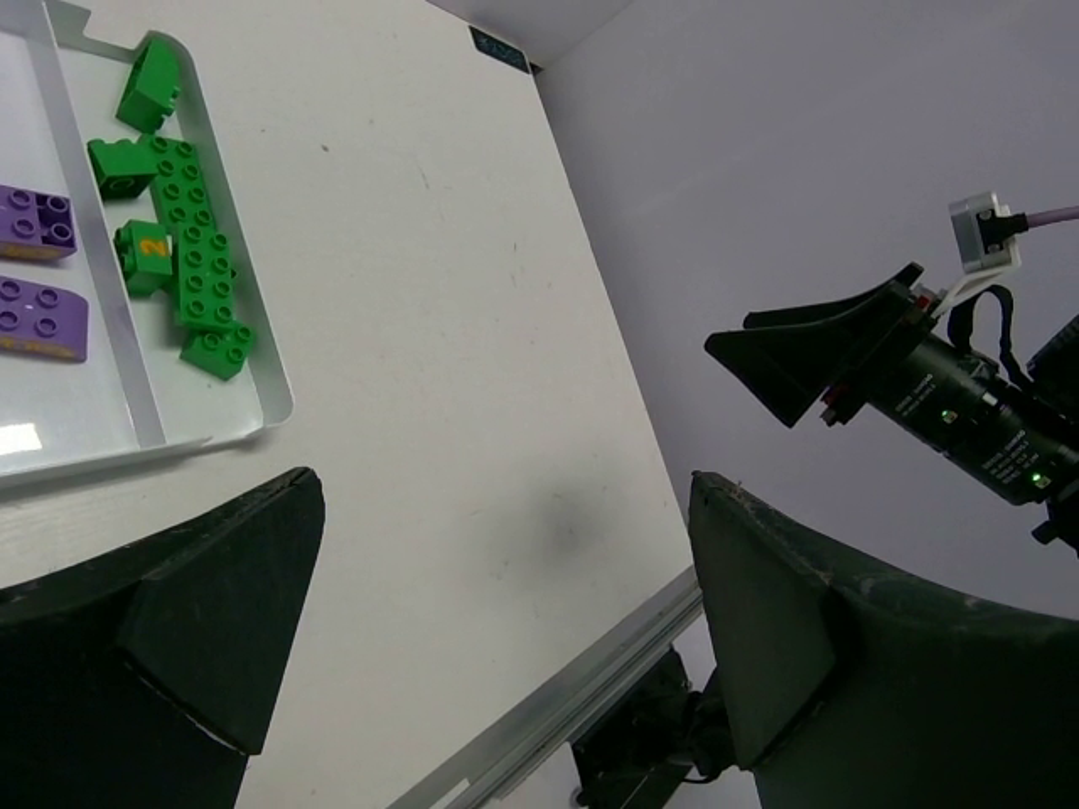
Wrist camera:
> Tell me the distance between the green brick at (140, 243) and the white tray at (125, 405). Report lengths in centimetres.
9.1
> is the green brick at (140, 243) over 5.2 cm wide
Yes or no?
No
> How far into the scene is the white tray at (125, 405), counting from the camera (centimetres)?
36.7
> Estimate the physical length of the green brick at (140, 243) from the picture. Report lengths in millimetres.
38
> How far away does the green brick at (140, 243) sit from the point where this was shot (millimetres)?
367
